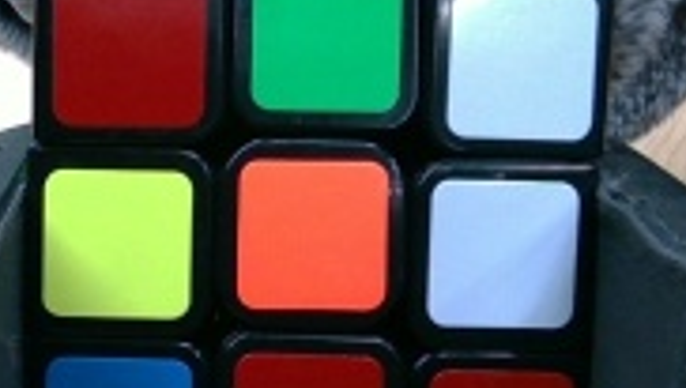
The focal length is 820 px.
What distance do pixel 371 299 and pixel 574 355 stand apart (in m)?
0.022

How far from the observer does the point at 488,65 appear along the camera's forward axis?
3.47 inches

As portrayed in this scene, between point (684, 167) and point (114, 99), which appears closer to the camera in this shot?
point (114, 99)

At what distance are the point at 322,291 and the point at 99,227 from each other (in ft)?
0.081

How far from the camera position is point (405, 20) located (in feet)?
0.282

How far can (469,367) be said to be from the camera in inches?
3.53

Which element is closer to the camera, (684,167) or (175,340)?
(175,340)

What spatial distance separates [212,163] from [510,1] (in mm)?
35

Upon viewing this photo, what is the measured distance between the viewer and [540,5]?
89mm

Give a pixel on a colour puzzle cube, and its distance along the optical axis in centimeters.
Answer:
(314, 227), 8.7 centimeters

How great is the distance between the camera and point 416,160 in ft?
0.297

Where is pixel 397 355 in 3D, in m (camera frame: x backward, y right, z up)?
(-0.089, 0.005, -0.017)

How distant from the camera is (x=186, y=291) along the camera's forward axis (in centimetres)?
8.7

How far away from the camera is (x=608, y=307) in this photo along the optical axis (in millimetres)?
88

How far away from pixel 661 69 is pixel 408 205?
3.13 inches

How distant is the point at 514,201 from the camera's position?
0.292 feet

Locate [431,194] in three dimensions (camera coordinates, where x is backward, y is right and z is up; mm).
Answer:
(-88, 9, 0)
